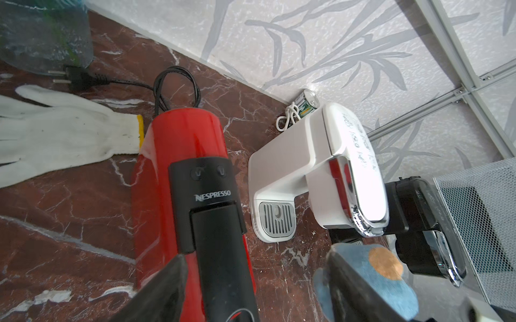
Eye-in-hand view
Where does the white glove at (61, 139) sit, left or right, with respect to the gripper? Left
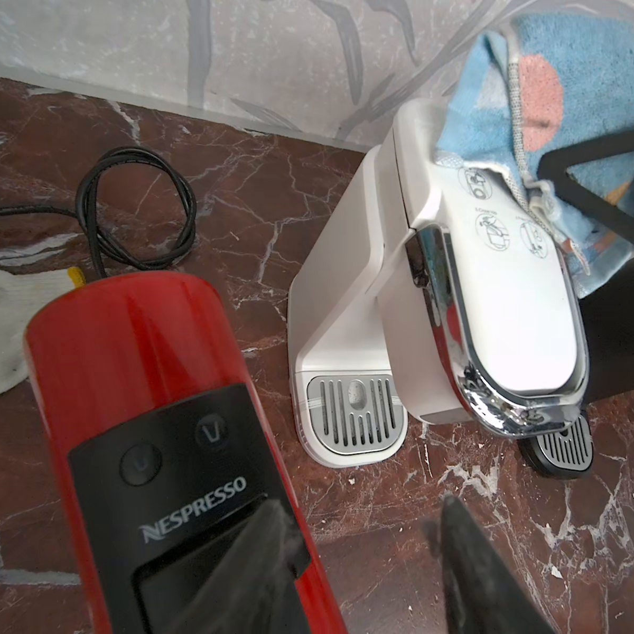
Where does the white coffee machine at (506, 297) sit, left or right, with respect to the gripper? Right
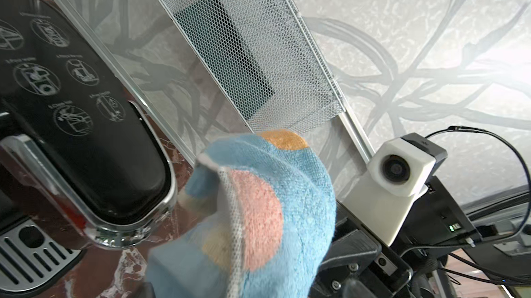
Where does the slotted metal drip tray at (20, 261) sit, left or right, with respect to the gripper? Left
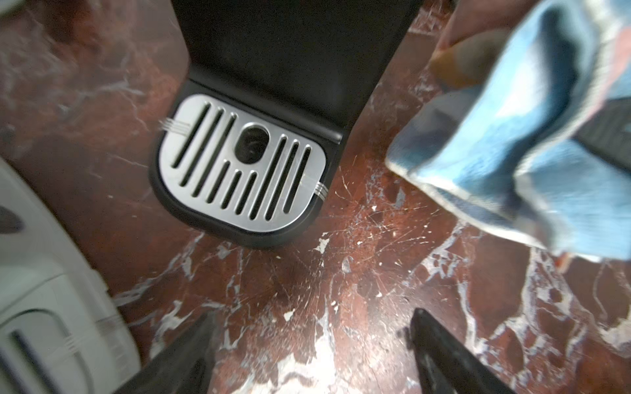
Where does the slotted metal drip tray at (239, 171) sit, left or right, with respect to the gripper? Left
